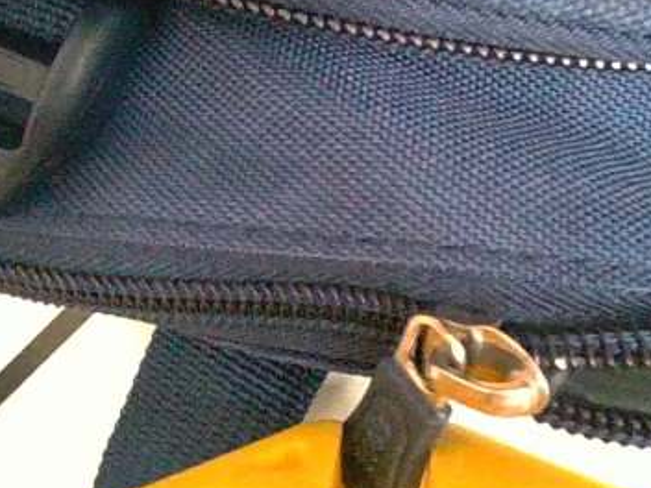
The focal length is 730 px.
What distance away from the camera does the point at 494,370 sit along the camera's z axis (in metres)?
0.086

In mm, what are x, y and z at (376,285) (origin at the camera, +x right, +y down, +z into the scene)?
(6, 5, 89)

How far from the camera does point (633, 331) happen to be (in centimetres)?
8.6

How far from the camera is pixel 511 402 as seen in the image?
85mm

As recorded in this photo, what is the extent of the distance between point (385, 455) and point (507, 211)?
0.032 metres

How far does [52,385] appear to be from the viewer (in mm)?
114

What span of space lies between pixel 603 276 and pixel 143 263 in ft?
0.187

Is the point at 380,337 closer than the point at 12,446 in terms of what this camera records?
Yes

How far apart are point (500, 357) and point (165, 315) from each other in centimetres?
4.3

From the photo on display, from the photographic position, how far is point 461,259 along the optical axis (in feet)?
0.282

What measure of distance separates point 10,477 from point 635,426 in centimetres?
9.1

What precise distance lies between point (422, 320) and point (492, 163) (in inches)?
0.80

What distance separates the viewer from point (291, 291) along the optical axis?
0.092m

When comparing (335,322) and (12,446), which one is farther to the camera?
(12,446)

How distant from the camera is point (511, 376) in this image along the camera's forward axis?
0.281ft

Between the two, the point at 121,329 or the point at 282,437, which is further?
the point at 121,329

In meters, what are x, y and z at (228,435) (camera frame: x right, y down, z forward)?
(-0.013, 0.026, 0.103)

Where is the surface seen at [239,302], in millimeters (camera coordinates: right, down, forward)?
(-11, 7, 93)

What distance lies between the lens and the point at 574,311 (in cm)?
8.7

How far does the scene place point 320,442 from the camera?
8.5 cm

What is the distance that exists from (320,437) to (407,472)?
0.036 feet
